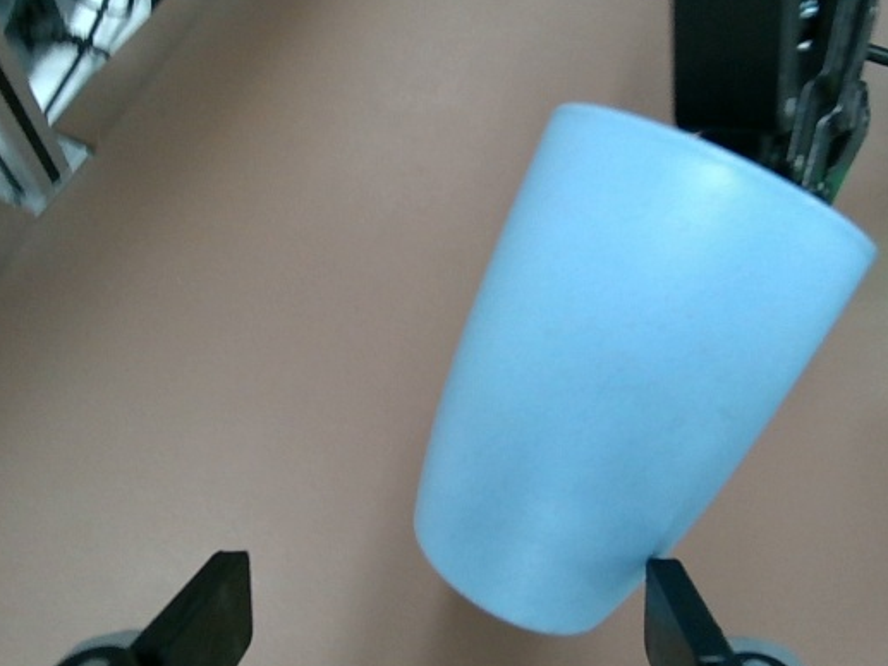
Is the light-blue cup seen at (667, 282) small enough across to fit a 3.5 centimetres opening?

No.

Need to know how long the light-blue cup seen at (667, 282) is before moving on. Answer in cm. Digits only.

11.2

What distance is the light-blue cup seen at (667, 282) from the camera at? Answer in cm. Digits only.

12.6

